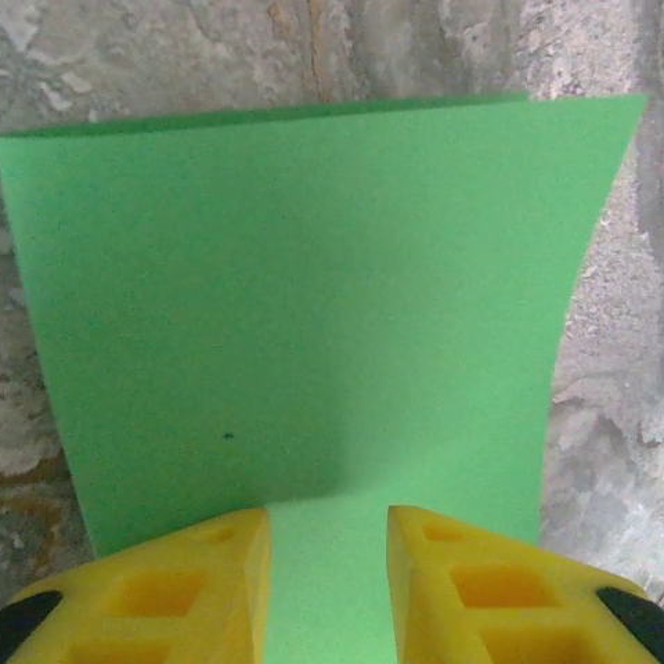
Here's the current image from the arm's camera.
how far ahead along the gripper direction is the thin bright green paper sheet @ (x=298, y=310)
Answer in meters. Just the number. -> 0.010
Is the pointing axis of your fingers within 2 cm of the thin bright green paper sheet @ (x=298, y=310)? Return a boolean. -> false
